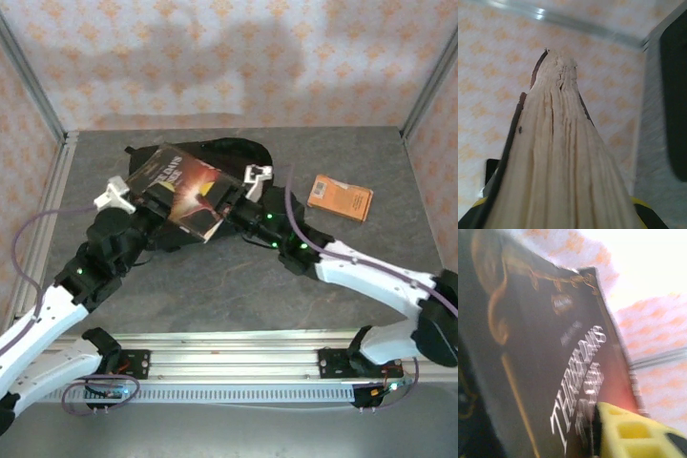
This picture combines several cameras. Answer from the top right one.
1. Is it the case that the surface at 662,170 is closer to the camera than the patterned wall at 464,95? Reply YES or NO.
YES
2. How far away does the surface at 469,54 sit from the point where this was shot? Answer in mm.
Looks like 617 millimeters.
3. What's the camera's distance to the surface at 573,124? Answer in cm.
It's roughly 7.8 centimeters from the lens.
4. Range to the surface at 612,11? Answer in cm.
It's about 64.3 centimeters away.
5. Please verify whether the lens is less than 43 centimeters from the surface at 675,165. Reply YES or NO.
YES
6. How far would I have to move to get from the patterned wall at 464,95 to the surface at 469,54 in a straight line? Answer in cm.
It's about 14.7 centimeters.
